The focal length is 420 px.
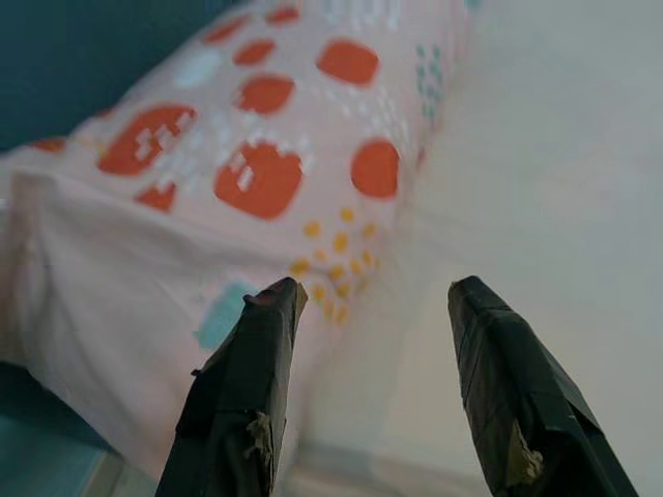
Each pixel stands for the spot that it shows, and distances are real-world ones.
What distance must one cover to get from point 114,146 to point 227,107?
10.2 cm

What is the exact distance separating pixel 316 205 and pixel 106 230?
5.72 inches

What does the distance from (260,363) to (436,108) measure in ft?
1.448

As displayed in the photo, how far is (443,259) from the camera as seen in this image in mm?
404

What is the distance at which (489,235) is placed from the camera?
16.40 inches

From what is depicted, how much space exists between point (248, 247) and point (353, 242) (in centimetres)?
8.3

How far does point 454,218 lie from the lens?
0.433 m

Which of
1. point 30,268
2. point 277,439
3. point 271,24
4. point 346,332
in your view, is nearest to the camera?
point 277,439

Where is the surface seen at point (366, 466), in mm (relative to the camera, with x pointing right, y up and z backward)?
(26, -163, -309)

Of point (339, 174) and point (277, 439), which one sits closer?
point (277, 439)

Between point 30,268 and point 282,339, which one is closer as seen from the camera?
point 282,339

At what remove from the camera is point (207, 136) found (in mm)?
334

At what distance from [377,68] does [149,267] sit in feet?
0.835

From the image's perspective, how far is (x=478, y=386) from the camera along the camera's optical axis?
0.085 meters

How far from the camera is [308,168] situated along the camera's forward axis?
0.316 m

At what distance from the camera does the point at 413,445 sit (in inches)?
12.29

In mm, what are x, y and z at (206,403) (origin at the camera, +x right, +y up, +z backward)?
(-20, -25, -68)

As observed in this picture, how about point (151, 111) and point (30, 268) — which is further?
point (151, 111)

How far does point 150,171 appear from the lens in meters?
0.324

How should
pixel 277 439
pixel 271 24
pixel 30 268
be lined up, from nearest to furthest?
pixel 277 439 < pixel 30 268 < pixel 271 24

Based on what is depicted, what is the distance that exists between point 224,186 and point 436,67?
26.5 cm

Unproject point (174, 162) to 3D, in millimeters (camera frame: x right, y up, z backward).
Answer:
(-121, 64, -326)

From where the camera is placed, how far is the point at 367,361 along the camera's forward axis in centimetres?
35.1
